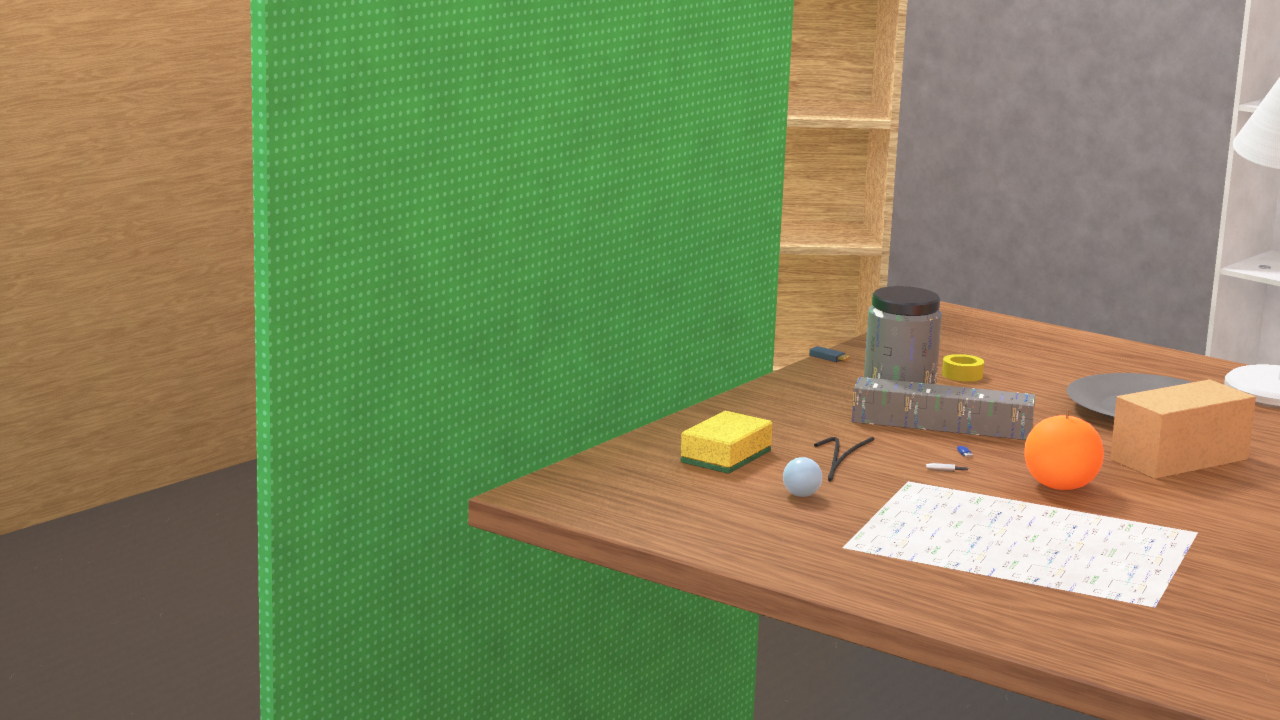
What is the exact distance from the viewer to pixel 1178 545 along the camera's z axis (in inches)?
85.64

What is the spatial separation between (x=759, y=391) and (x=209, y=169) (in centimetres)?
231.3

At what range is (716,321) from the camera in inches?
120.12

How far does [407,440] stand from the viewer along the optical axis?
2.551 m

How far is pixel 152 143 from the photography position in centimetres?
450.0

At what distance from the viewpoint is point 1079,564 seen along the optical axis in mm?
2118

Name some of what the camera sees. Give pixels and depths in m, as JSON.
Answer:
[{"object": "sponge", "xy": [726, 442], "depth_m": 2.317}]

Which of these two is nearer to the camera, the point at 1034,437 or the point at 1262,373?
the point at 1034,437

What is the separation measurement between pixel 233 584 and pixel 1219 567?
8.174 feet

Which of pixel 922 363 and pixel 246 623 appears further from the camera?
pixel 246 623

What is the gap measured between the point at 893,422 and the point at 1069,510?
29.0cm

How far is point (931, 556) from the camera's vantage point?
83.63 inches

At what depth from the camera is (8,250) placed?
4.292 metres

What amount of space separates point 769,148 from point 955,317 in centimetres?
36.1

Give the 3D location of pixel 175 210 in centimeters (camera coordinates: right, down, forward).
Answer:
(-94.7, -30.5, 458.1)

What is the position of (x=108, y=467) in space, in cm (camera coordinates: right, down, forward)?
(-108.6, 22.0, 459.3)

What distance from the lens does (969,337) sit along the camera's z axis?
2.845 metres

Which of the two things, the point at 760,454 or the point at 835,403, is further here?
the point at 835,403
